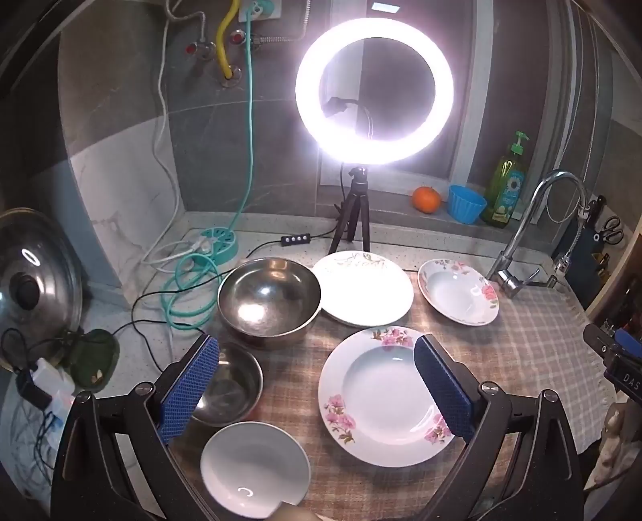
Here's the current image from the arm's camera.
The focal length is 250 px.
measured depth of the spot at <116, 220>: 34.8 centimetres
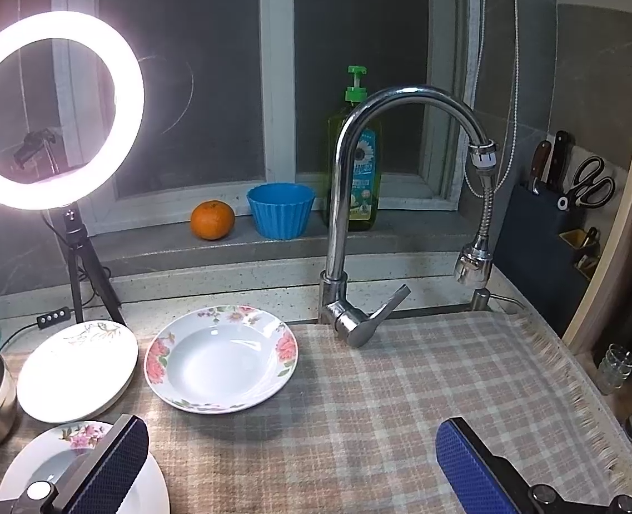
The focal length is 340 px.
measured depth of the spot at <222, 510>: 23.1 centimetres
